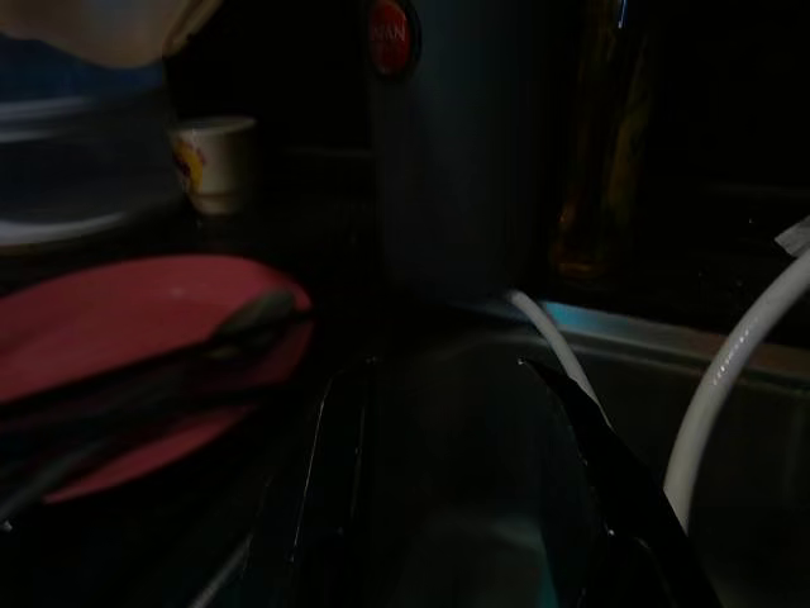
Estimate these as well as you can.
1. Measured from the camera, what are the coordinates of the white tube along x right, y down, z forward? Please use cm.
(8.9, 1.9, 33.8)
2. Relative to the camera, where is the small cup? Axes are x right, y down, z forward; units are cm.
(-17.6, -13.3, 46.9)
